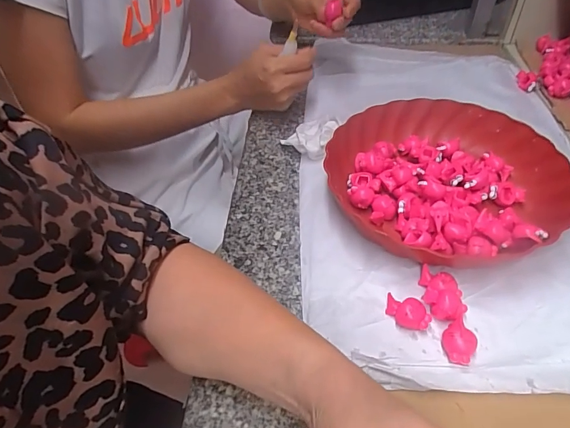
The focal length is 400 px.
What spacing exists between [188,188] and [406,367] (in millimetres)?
505

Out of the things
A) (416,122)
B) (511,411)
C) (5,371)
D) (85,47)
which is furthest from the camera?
(85,47)

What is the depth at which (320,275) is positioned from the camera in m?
0.367

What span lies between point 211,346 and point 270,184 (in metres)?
0.233

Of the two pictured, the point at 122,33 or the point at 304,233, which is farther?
the point at 122,33

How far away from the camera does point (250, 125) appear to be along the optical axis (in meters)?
0.569

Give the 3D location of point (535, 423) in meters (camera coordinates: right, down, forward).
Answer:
(0.176, 0.147, 0.266)

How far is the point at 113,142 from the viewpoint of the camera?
584 mm

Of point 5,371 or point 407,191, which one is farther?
point 407,191

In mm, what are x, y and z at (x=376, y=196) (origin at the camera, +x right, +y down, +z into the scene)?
(96, -18, 410)

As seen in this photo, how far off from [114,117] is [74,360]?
0.385m

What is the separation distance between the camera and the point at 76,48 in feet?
1.788

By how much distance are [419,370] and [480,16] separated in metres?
0.651

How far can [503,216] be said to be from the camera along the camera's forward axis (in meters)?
0.379

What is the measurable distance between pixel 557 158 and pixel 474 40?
37.9cm

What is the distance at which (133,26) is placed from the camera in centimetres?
59.0

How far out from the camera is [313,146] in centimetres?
47.8

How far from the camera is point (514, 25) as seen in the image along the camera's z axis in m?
0.637

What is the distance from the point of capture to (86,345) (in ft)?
0.848

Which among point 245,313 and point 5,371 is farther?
point 245,313

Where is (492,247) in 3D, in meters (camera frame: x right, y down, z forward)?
(0.186, 0.030, 0.343)

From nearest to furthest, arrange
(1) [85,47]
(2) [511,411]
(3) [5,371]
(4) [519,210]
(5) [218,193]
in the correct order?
(3) [5,371] < (2) [511,411] < (4) [519,210] < (1) [85,47] < (5) [218,193]

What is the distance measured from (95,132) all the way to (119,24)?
0.508 ft
